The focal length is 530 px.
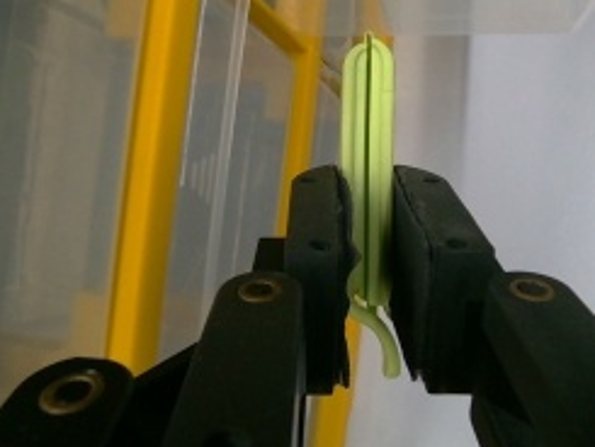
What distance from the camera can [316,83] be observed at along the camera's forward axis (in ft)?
0.735

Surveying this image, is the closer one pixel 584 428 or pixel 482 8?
pixel 584 428

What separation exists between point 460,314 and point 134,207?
83mm

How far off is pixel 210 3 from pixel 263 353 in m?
0.112

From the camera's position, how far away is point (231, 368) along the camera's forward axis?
62 millimetres

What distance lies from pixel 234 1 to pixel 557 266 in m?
0.230

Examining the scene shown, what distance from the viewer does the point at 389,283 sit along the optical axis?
0.326 ft

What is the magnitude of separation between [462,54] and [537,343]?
0.924 feet

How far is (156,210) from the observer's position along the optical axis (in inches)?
5.15

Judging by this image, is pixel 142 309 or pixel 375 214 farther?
pixel 142 309

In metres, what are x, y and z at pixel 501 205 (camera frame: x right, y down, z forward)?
(0.119, -0.011, 0.300)

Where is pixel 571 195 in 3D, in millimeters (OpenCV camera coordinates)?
(155, -16, 287)

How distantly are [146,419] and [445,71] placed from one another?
0.292 metres

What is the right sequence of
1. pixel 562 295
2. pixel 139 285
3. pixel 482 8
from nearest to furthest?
1. pixel 562 295
2. pixel 139 285
3. pixel 482 8

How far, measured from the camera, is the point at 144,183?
5.07 inches

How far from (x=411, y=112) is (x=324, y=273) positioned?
0.259 m

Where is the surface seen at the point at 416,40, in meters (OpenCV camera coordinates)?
(0.074, -0.113, 0.319)

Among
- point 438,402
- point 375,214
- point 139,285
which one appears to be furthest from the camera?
point 438,402

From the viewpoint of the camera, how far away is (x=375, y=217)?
96 millimetres

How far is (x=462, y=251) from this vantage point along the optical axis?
0.252 ft

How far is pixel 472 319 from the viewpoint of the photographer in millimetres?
80

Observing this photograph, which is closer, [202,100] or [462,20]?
[202,100]

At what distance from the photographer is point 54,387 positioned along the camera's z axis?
0.064 metres
